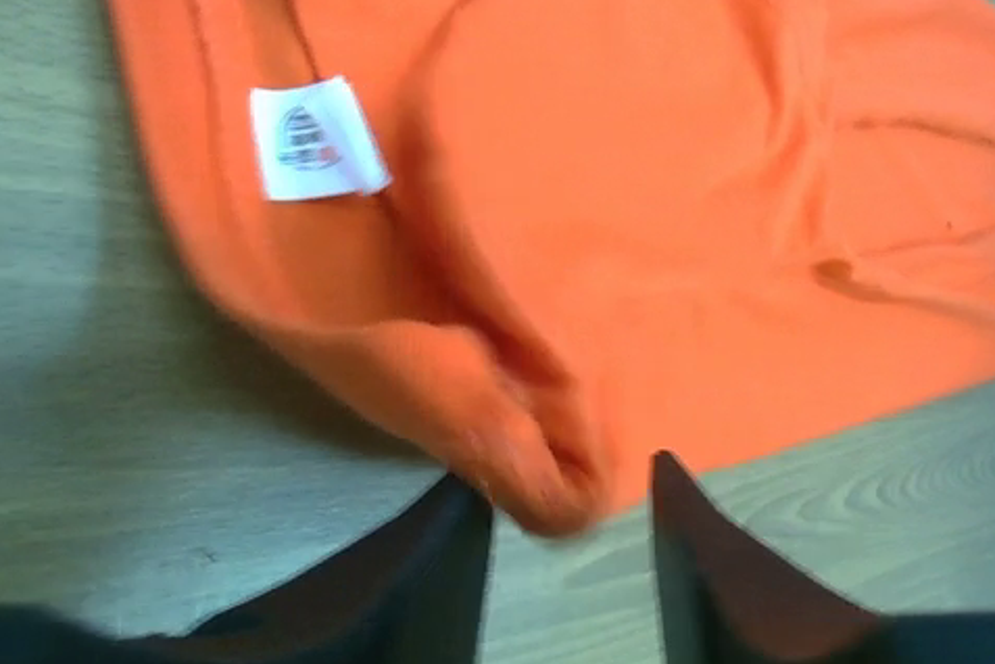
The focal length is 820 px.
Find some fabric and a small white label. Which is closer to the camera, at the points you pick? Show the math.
Fabric: pixel (706, 145), depth ≈ 29.4 cm
Small white label: pixel (316, 145), depth ≈ 17.9 cm
Depths: 17.9 < 29.4
Closer: small white label
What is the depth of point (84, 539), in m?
0.16
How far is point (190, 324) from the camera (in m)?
0.17
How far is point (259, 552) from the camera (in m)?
0.18
